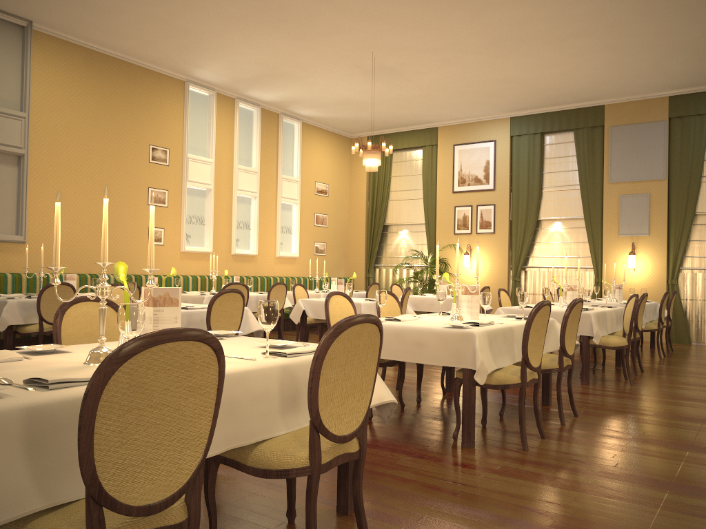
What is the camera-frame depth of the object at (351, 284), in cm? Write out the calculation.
Edge pixels: (354, 271), (349, 296)
Physical span parallel to the image plane ≈ 34.0 cm
Span in pixels = √((354 - 349)² + (296 - 271)²) = 25 px
Focal length ≈ 610 px
Depth = focal length · physical span / span in pixels = 610 · 34.0 / 25 = 829.6 cm
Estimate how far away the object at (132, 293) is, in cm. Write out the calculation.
Edge pixels: (127, 282), (131, 300)
Physical span parallel to the image plane ≈ 17.4 cm
Span in pixels = √((131 - 127)² + (300 - 282)²) = 18 px
Depth = focal length · physical span / span in pixels = 610 · 17.4 / 18 = 589.7 cm
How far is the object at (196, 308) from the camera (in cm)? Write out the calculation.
Edge pixels: (181, 308), (207, 308)
Physical span parallel to the image plane ≈ 22.9 cm
Span in pixels = 207 - 181 = 26 px
Depth = focal length · physical span / span in pixels = 610 · 22.9 / 26 = 537.3 cm
